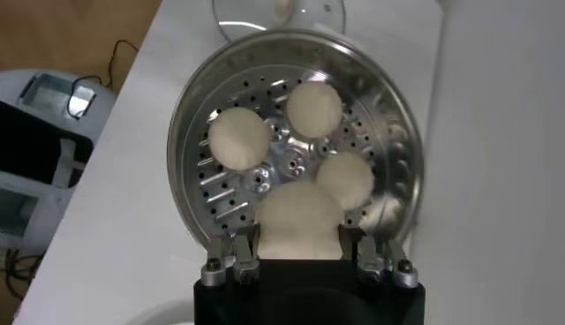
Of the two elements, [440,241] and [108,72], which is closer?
[440,241]

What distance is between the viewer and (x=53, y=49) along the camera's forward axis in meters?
1.17

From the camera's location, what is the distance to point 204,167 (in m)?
0.36

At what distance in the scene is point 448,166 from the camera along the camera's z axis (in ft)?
1.76

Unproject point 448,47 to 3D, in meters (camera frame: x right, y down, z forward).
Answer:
(0.372, -0.266, 0.654)

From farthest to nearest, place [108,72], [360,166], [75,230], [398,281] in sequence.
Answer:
1. [108,72]
2. [75,230]
3. [360,166]
4. [398,281]

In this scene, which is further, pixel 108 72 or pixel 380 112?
pixel 108 72

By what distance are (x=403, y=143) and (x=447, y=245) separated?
0.767 ft

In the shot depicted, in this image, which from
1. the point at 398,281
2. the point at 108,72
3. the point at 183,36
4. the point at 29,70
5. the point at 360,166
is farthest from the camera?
the point at 108,72

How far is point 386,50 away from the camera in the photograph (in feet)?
2.08

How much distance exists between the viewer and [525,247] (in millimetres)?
361

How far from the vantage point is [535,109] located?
0.41 meters

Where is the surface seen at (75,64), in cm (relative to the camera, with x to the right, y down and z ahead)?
(-86.1, -40.8, 117.2)

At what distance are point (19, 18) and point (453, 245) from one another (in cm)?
167.1

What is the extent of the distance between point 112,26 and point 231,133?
4.142 ft

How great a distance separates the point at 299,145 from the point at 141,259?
1.000 ft

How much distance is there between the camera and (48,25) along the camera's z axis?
3.861ft

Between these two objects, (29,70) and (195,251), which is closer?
(195,251)

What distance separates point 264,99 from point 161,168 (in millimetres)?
226

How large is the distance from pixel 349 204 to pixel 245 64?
0.21 m

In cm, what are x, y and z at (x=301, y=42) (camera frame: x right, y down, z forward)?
(1.9, -14.8, 35.4)

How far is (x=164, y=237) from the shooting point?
0.46 metres

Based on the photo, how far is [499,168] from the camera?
0.43 m
